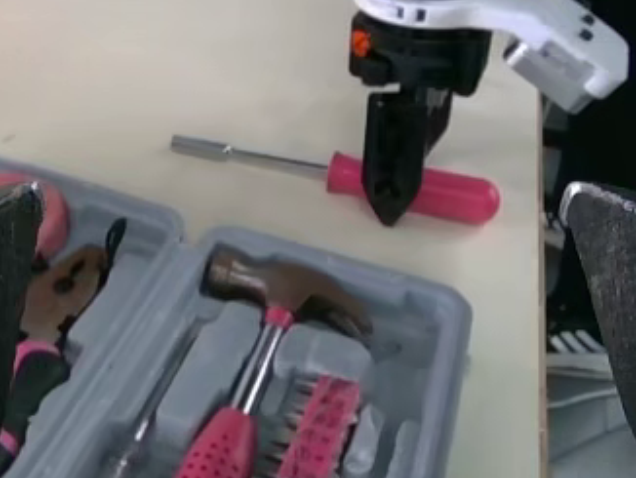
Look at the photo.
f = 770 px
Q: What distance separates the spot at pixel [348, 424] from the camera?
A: 27.8 centimeters.
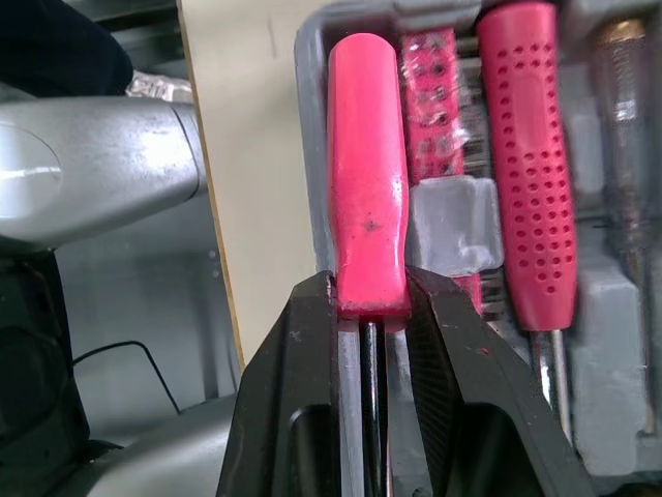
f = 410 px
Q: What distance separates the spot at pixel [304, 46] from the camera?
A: 12.4 centimeters.
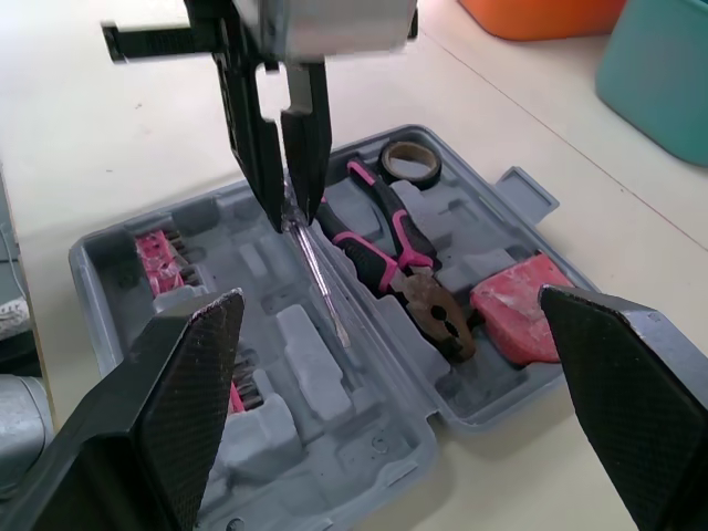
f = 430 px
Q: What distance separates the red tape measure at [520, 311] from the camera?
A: 22.7 centimeters.
